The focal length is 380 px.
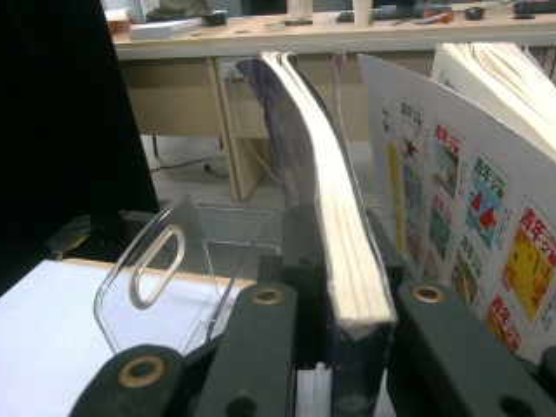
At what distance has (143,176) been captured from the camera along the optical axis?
1416 mm

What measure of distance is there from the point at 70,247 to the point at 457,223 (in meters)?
1.664

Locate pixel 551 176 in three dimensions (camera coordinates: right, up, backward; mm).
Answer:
(70, 8, -94)

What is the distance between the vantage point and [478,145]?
0.131 meters

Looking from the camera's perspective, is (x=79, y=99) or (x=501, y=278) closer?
(x=501, y=278)

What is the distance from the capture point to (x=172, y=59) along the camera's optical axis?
1.503m

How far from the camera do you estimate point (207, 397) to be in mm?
49

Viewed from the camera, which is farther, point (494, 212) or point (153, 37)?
point (153, 37)

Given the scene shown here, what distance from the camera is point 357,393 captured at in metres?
0.070

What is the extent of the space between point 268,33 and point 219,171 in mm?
871

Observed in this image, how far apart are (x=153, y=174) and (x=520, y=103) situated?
2.181m

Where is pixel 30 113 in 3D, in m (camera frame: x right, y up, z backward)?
(-0.852, 0.327, -1.326)

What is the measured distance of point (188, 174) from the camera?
210.5cm

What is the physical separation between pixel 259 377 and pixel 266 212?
28.7 centimetres

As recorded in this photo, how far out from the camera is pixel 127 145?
1.348m

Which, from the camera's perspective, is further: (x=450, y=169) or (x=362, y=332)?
(x=450, y=169)

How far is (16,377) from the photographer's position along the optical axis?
373 mm

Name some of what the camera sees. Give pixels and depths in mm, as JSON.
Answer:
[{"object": "white-backed magazine", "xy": [480, 209], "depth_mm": 136}, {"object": "white book", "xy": [549, 174], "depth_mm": 95}, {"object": "thick paperback", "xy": [341, 252], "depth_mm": 74}]
